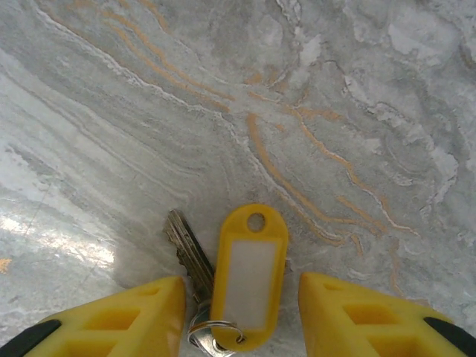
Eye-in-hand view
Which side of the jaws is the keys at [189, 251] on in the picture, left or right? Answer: left
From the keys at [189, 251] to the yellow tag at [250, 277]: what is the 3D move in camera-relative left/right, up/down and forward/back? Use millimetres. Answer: right 19, down 8 and forward 1
